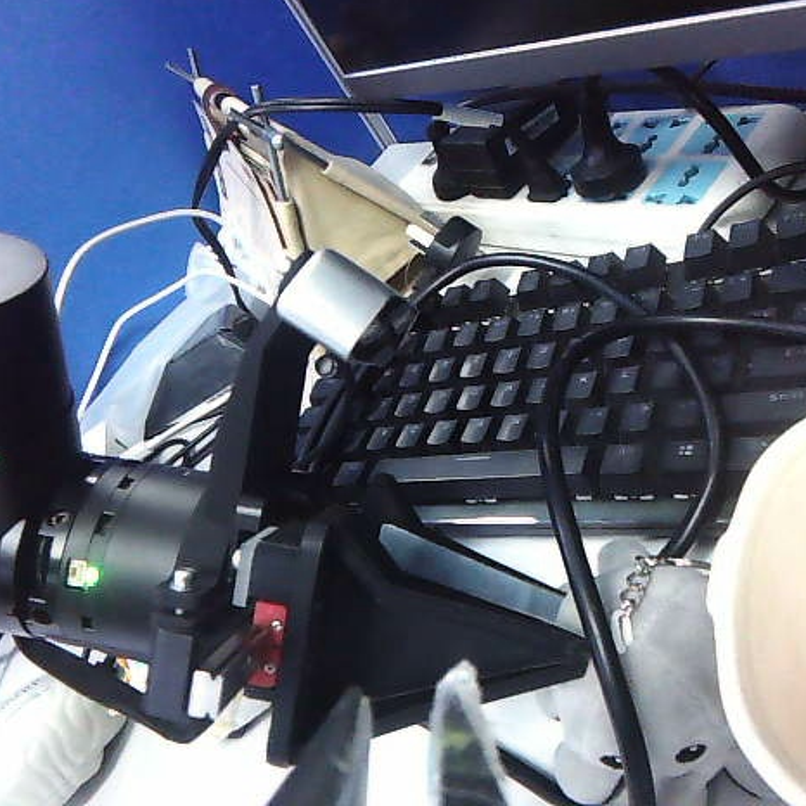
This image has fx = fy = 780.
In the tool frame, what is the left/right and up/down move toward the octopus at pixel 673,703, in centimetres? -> 6.3 cm to the right, then 10.6 cm down
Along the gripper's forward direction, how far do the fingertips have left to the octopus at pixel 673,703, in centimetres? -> 8.0 cm
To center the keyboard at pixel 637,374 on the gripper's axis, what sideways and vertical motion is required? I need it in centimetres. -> 7.1 cm to the right, then 7.9 cm down
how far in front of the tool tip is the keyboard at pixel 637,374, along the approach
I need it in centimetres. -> 21.3 cm
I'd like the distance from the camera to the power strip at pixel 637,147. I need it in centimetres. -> 42.0 cm
